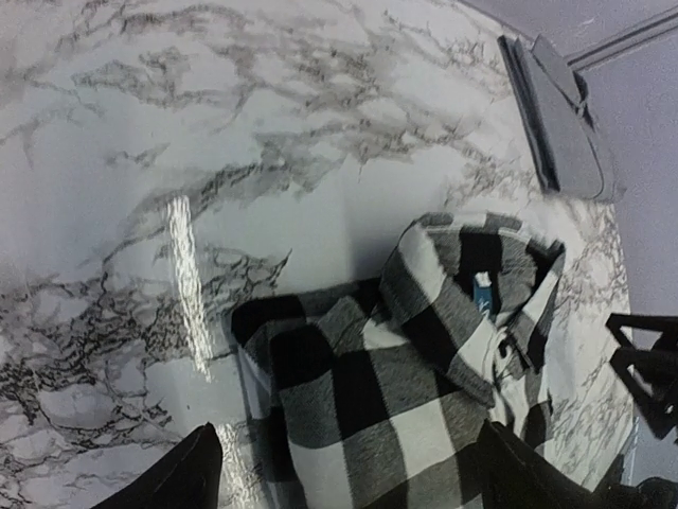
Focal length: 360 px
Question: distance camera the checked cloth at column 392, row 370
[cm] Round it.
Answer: It's about 17 centimeters away.

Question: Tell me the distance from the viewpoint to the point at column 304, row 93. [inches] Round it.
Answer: 8 inches or so.

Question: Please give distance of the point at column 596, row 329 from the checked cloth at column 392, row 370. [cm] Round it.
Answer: That's roughly 39 centimeters.

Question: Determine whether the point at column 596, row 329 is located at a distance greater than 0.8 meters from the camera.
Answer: no

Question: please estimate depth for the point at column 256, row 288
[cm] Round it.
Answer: Its depth is about 18 centimeters.

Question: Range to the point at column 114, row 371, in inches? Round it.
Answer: It's 6 inches away.

